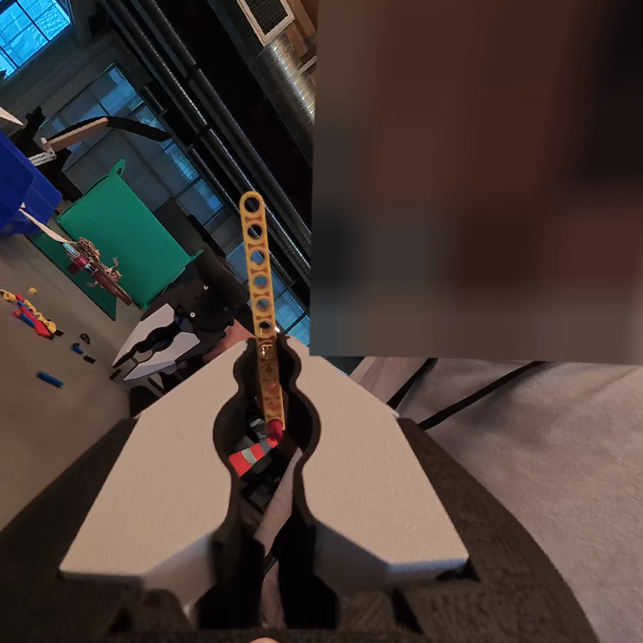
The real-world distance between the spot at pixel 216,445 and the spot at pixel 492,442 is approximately 290 mm.
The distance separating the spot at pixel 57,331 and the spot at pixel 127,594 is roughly 452 mm.
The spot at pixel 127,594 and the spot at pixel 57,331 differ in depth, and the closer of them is the spot at pixel 127,594.
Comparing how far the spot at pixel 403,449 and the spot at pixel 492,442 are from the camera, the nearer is the spot at pixel 403,449.
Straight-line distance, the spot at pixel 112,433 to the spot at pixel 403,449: 63 mm.
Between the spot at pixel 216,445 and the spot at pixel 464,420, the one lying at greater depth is the spot at pixel 464,420.
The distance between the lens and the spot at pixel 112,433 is 83 mm.
